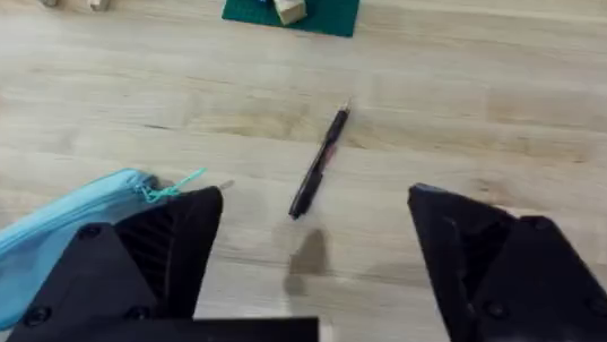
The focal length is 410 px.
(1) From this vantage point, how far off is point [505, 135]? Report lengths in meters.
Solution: 0.438
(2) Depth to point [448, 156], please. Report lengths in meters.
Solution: 0.437
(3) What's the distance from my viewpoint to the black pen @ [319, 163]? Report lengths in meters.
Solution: 0.440
